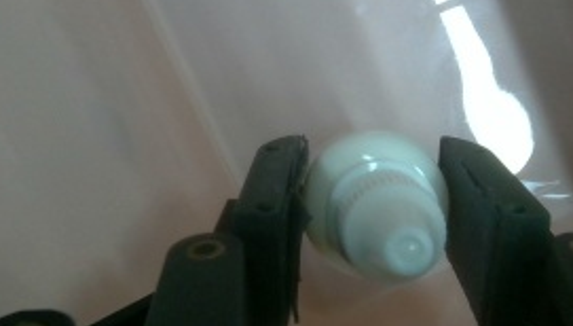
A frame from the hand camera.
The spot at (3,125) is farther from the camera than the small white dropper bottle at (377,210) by 107 mm.
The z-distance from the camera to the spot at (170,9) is 172 mm.
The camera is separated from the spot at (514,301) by 73 mm.
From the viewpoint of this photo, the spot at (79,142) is 183 mm away.
